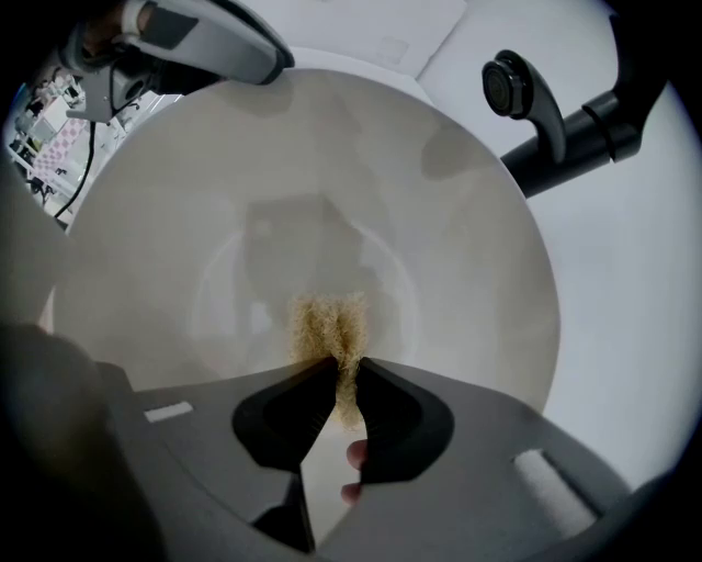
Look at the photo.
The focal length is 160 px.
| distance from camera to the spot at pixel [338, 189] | 3.9 in |
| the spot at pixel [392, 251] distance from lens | 4.4 in |
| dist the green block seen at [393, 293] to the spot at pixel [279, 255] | not in the image |
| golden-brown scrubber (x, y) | [326, 326] |
